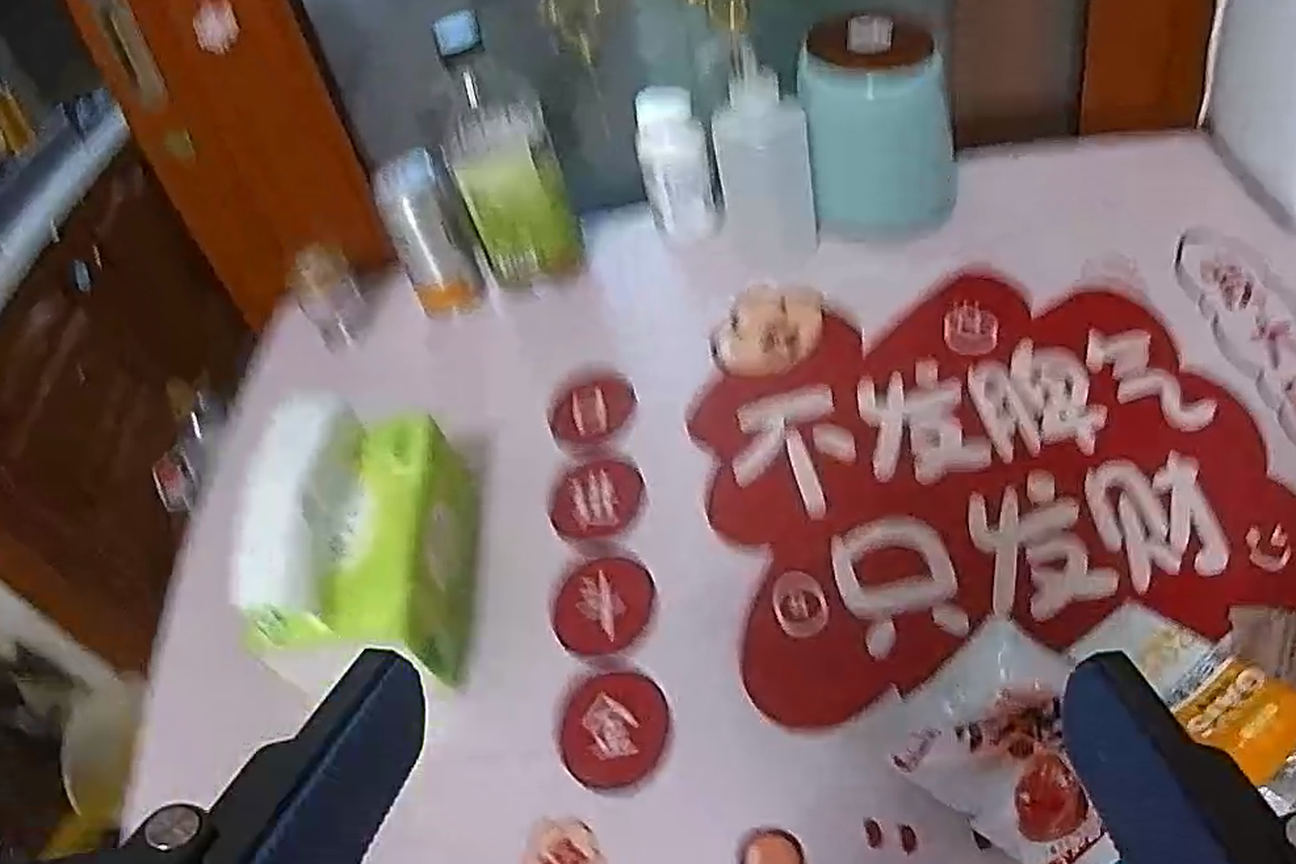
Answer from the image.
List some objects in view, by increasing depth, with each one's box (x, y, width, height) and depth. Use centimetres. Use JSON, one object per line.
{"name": "green tissue pack", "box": [231, 394, 248, 289], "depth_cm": 36.0}
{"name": "teal canister", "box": [797, 13, 160, 226], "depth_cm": 47.0}
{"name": "white squeeze bottle", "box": [712, 49, 106, 214], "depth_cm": 48.5}
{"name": "clear bottle with green label", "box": [433, 11, 151, 277], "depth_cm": 48.8}
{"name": "silver can", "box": [373, 148, 113, 168], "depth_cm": 50.6}
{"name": "white squeeze bottle", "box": [636, 85, 82, 158], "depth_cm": 51.8}
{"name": "small glass jar", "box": [292, 244, 74, 105], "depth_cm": 54.5}

